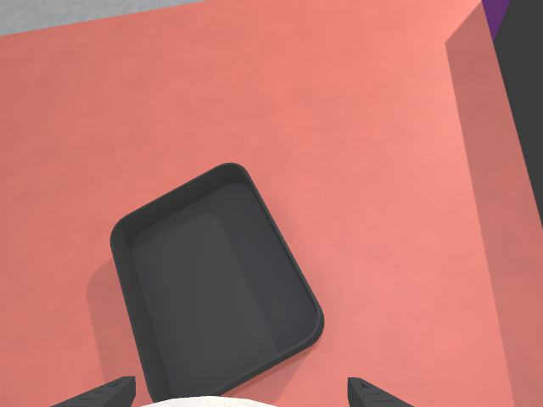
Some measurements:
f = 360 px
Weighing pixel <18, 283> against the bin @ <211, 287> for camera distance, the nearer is the bin @ <211, 287>.
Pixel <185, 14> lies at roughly 29.7 inches from the camera.
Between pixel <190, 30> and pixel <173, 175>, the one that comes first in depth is pixel <173, 175>.
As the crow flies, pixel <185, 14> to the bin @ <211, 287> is 22.9 inches.
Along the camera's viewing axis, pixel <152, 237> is 21.3 inches out.
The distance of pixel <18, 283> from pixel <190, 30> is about 21.8 inches.
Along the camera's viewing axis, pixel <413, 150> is 20.1 inches out.
